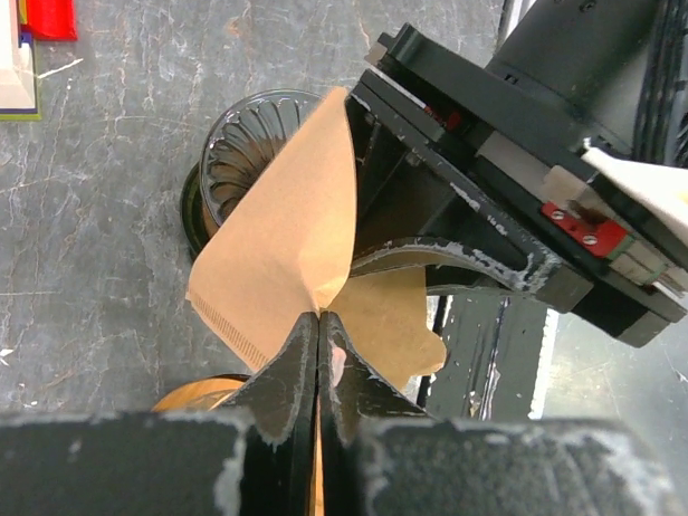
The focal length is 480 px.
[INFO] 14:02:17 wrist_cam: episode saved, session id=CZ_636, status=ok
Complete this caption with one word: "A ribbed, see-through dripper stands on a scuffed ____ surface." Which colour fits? grey
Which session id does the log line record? CZ_636
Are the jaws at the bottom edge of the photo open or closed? closed at the tips
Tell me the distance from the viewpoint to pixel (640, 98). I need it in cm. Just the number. 11.7
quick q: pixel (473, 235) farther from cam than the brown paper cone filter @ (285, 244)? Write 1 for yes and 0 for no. 0
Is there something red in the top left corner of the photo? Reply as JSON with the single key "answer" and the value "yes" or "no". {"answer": "yes"}
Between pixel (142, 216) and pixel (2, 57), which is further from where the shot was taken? pixel (142, 216)
